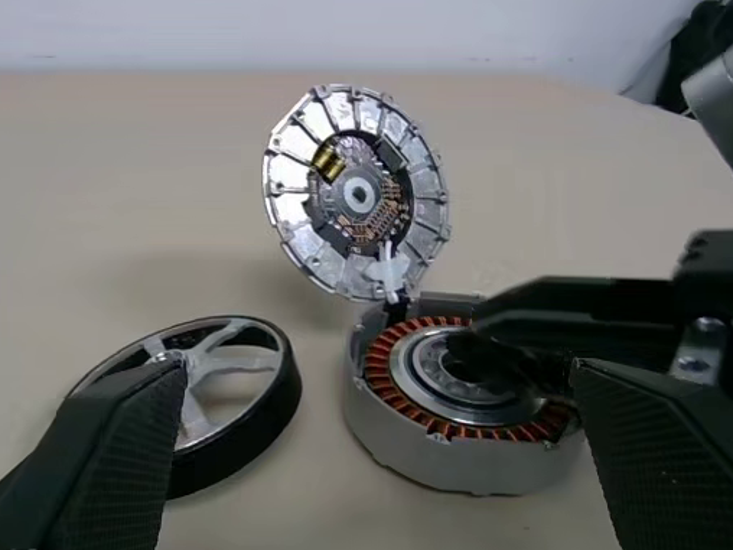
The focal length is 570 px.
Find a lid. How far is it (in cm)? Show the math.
Position in the image: (354, 185)
Opposite edges: (282, 120), (427, 265)
Apparent span = √((427 − 282)² + (265 − 120)²) = 205 px
Real span ≈ 8.6 cm
Depth = focal length × real span / apparent span = 570 × 8.6 / 205 = 23.9 cm
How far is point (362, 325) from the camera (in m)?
0.228
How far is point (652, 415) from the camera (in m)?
0.077
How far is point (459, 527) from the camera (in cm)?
17.9
